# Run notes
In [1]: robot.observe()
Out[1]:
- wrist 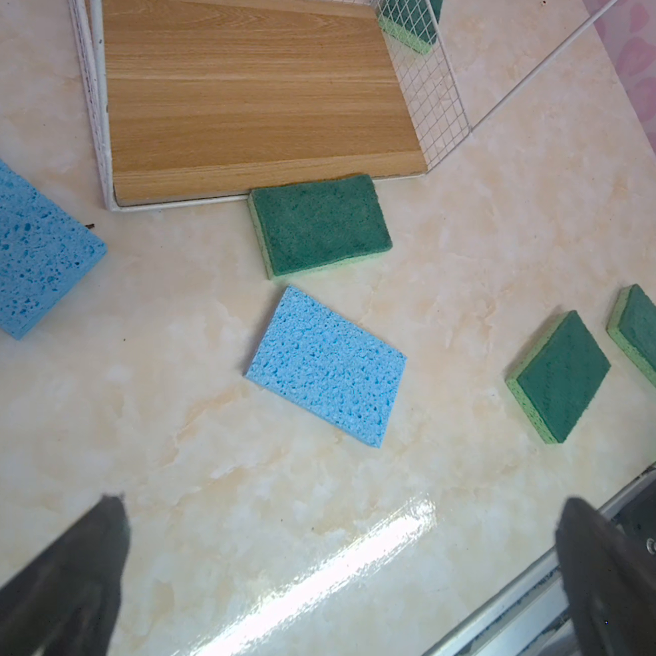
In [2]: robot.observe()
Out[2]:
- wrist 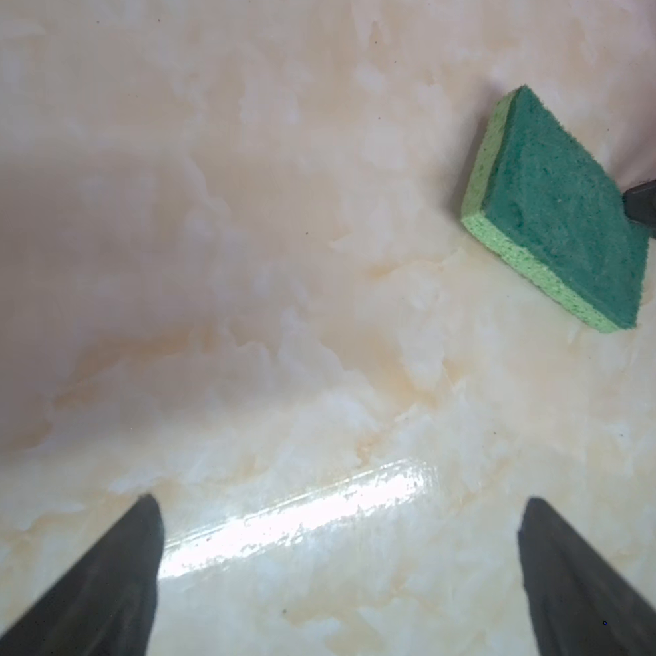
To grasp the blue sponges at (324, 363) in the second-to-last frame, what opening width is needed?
Approx. 2.9 inches.
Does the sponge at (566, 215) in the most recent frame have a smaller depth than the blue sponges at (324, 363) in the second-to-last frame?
Yep.
